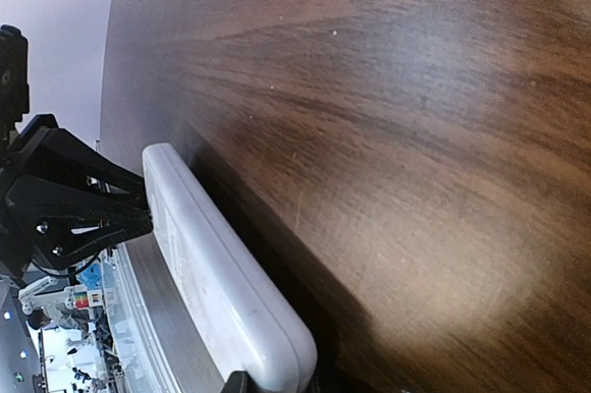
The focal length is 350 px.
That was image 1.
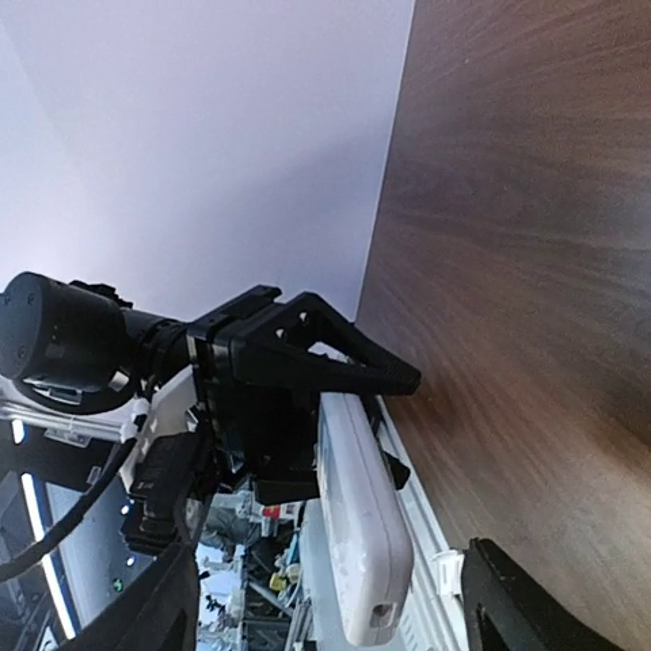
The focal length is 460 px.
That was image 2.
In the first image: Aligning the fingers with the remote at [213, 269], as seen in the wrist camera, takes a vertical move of 3.1 centimetres up.
